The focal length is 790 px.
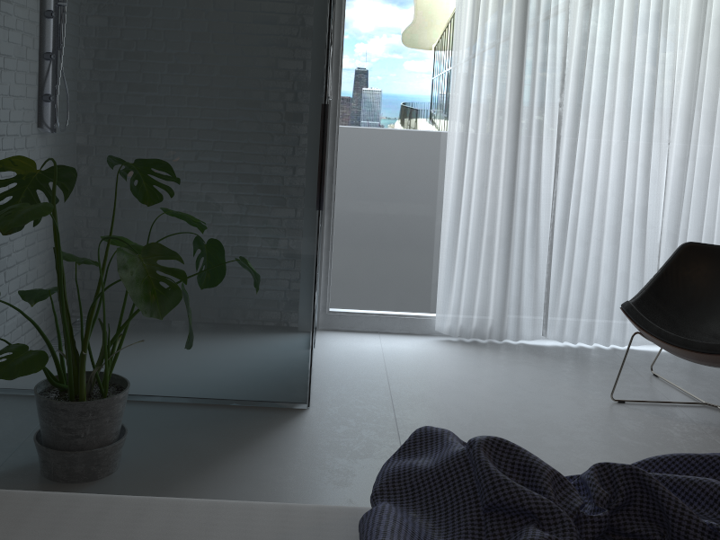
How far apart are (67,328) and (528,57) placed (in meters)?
2.88

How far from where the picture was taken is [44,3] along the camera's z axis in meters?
3.04

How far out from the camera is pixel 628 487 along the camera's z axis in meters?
1.44

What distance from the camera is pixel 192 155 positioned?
125 inches

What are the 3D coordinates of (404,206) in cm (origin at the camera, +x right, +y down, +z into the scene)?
(25, -36, 451)

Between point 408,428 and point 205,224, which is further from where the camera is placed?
point 408,428

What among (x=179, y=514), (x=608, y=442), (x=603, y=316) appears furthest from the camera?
(x=603, y=316)

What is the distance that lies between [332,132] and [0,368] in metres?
2.37

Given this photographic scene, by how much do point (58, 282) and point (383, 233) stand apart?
2311 mm

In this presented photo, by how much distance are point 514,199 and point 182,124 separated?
1.99 meters

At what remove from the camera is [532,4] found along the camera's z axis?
4.21 meters

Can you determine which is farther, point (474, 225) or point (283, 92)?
point (474, 225)

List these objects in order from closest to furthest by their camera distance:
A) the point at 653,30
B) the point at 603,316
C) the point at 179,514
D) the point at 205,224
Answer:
the point at 179,514 < the point at 205,224 < the point at 653,30 < the point at 603,316

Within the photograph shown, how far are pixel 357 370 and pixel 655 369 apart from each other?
1.57 meters

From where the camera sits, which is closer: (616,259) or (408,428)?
(408,428)

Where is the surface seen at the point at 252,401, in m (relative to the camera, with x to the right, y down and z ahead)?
(-0.45, 0.54, 3.38)

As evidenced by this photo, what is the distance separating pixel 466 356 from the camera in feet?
14.0

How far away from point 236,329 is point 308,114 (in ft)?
3.07

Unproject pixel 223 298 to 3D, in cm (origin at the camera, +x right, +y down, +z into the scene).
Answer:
(-56, 12, 330)

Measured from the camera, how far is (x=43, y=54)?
308 centimetres

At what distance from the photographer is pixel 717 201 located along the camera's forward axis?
442cm

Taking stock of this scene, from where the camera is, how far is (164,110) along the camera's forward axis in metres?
3.14

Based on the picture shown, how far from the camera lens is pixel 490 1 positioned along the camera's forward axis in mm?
4213
